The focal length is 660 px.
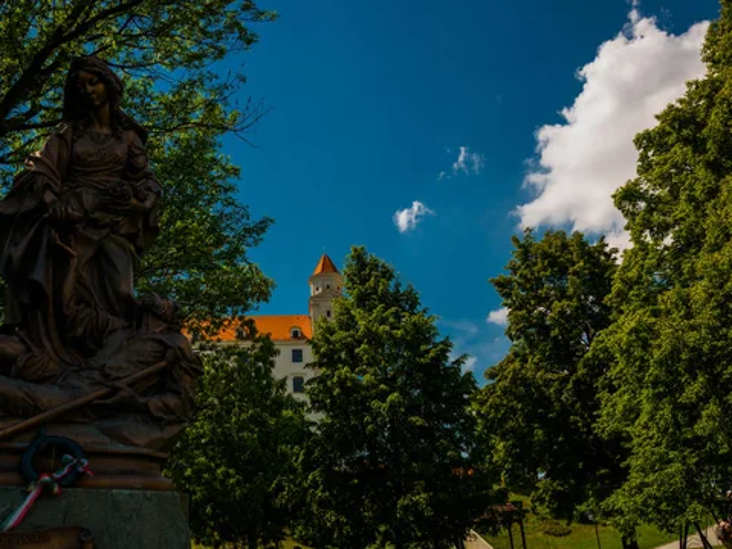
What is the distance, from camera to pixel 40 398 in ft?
16.3

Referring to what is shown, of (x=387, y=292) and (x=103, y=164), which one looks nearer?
(x=103, y=164)

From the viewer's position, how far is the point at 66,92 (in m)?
6.61

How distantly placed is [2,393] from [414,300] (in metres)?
19.0

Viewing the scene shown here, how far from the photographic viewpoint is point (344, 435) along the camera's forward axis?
19.5 meters

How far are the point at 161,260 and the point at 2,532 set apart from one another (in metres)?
10.9

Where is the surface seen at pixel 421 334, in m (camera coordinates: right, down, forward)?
(1.74, 1.90, 21.08)

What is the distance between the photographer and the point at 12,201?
19.3 feet

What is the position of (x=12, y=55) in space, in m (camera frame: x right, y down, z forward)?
(-6.38, -3.95, 11.61)

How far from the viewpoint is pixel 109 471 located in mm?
4838

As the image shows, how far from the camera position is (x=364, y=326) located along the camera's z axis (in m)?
21.0

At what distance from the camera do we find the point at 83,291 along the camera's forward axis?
5956mm

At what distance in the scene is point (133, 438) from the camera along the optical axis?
16.9ft

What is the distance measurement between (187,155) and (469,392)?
11.4 m

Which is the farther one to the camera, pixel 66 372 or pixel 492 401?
pixel 492 401

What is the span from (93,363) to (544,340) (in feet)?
74.0

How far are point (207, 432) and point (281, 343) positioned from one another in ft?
167

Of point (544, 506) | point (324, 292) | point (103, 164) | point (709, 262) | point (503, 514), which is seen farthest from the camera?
point (324, 292)

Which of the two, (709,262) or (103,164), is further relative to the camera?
(709,262)

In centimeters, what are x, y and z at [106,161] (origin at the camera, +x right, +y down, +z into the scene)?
(-256, -111, 636)

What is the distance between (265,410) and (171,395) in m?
17.6

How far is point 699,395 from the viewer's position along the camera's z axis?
15.2 m

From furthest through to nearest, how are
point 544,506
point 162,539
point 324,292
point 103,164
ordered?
point 324,292 > point 544,506 > point 103,164 > point 162,539
